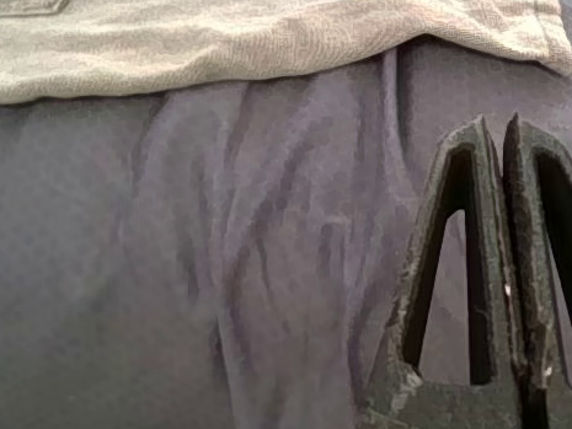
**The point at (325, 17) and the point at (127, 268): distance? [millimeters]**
151 millimeters

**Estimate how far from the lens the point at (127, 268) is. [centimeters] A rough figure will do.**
36 centimeters

